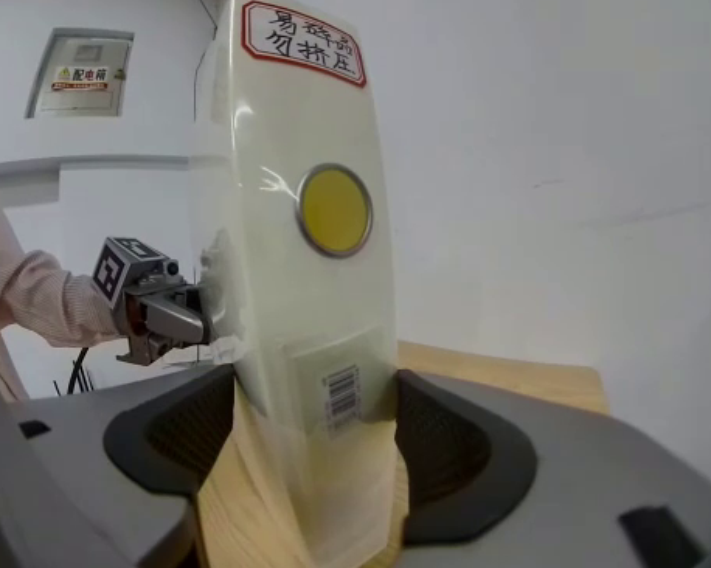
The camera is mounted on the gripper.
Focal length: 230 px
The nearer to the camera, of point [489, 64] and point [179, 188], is point [489, 64].
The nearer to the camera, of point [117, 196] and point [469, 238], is point [469, 238].
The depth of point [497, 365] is 41 centimeters.
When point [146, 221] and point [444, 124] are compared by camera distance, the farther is point [146, 221].
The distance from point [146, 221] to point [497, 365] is 124 centimeters.
